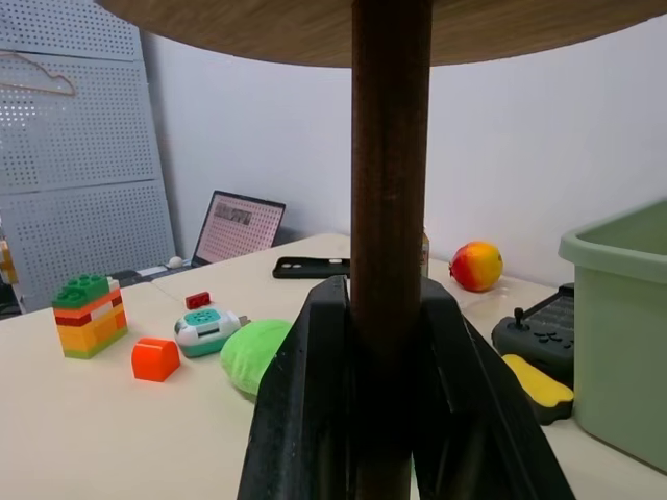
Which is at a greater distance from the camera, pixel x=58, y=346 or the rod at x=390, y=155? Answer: It would be pixel x=58, y=346.
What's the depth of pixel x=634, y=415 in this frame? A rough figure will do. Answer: Its depth is about 0.28m.
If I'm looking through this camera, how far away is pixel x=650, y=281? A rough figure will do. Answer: Its depth is about 0.25m.
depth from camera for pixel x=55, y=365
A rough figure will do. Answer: 0.44m, roughly.
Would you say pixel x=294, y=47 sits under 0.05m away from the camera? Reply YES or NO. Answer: NO
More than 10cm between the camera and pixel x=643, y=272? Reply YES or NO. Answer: YES
